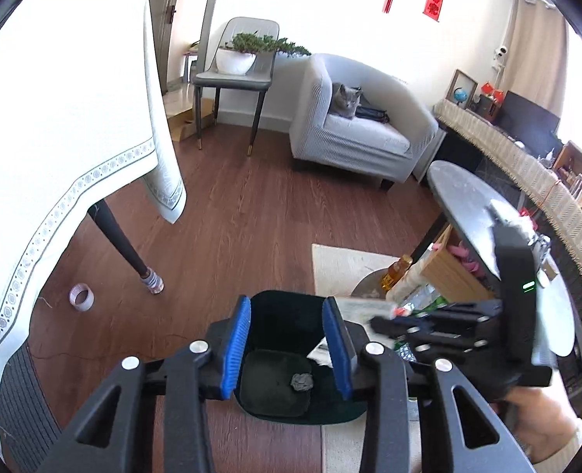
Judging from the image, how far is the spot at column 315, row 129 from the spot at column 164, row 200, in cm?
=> 82.9 cm
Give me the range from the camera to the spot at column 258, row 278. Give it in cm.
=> 75.1 cm
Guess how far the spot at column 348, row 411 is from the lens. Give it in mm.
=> 318 mm
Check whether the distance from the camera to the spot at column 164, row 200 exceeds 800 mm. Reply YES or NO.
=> NO
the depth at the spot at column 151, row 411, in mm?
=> 50 mm
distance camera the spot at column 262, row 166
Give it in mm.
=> 1232 mm
